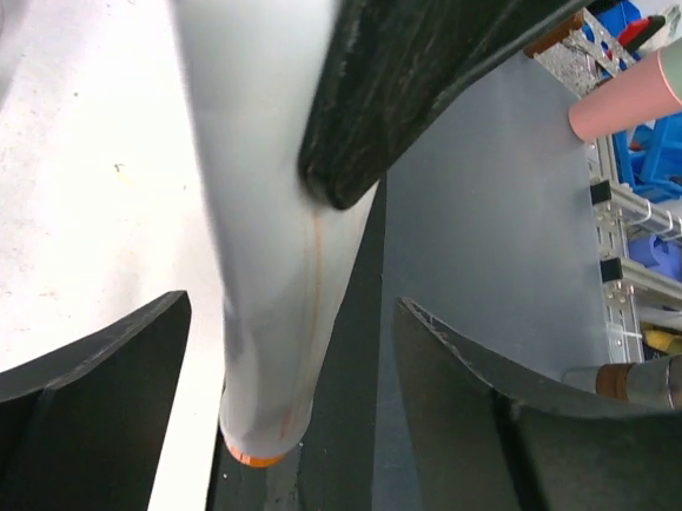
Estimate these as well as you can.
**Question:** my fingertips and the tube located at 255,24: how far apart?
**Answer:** Approximately 4.3 in.

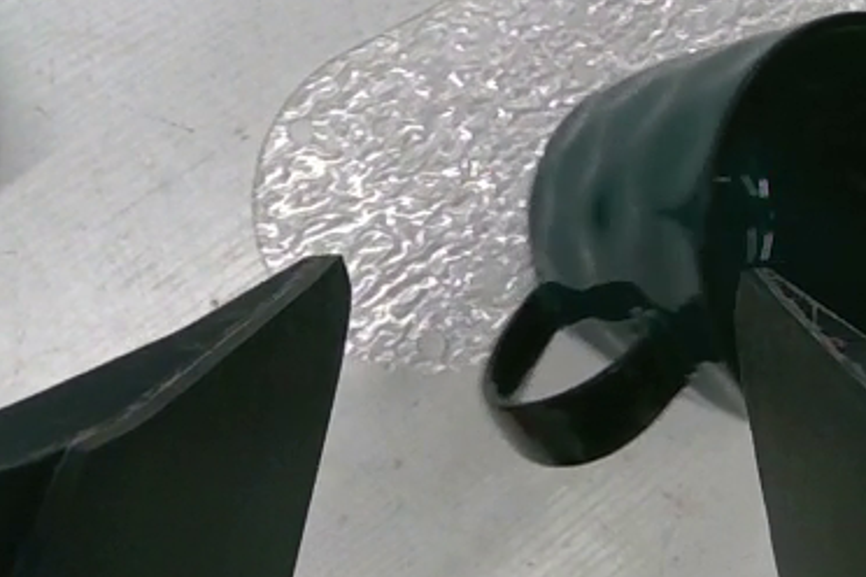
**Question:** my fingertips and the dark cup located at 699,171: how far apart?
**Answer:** Approximately 1.5 in.

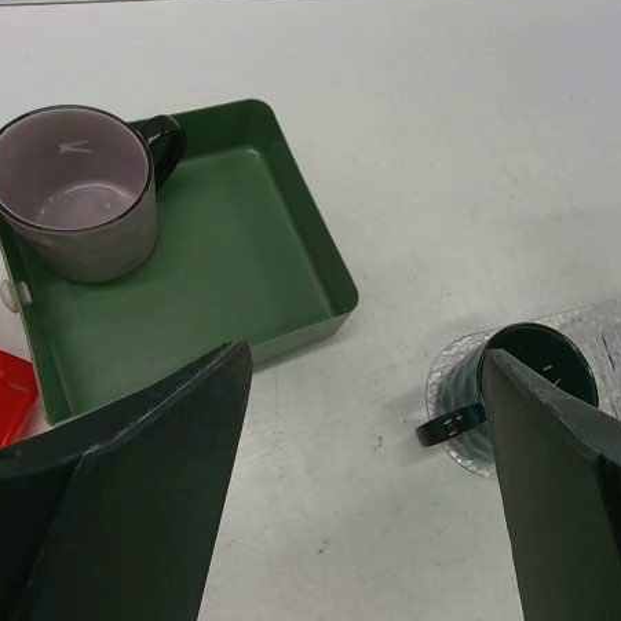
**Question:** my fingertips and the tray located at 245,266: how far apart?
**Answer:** Approximately 11.2 in.

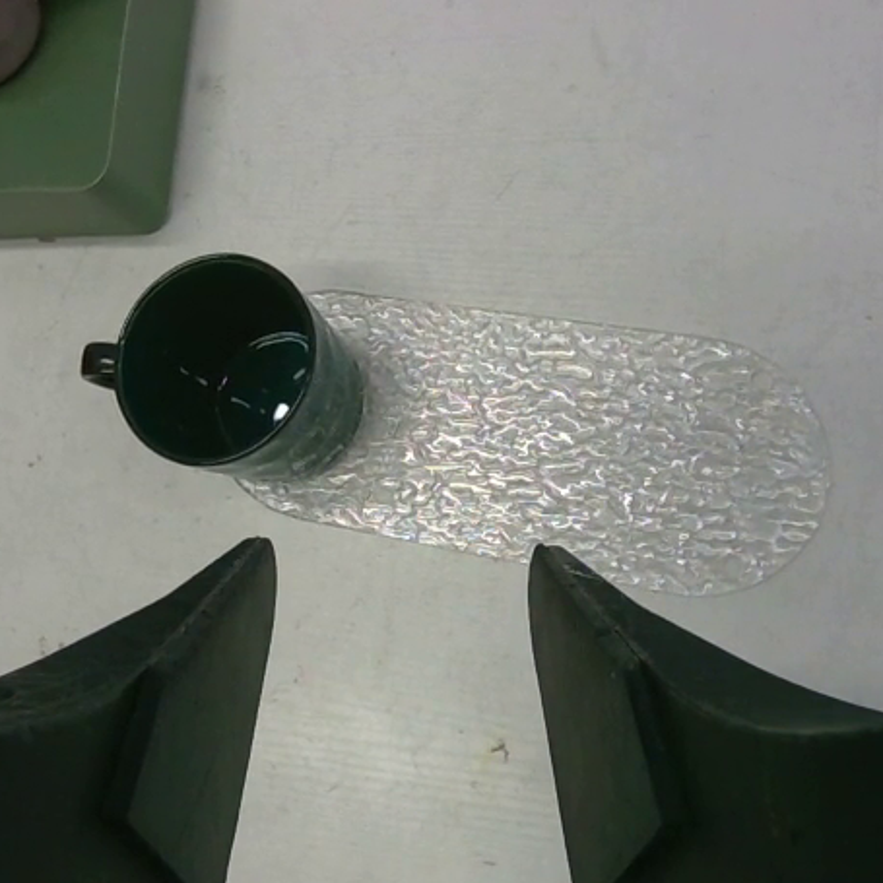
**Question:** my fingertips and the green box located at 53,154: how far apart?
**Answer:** Approximately 16.3 in.

